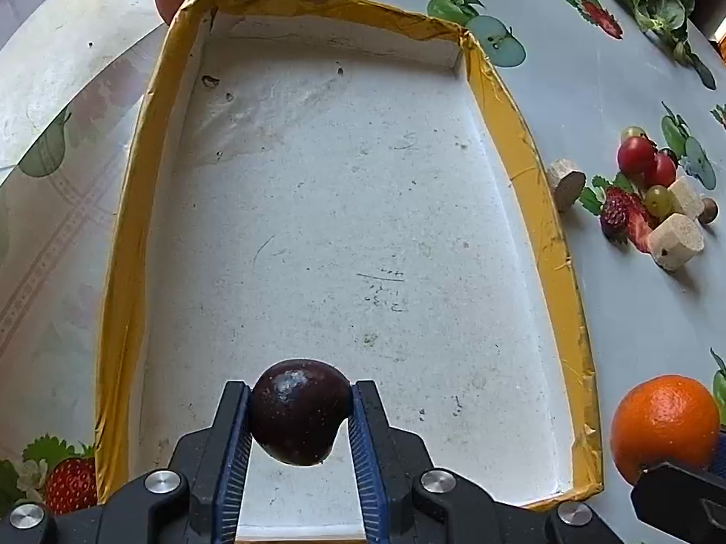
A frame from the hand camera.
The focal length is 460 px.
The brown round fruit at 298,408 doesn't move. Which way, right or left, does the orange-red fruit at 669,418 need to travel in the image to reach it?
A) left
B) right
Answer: A
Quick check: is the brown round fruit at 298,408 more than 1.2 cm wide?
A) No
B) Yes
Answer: B
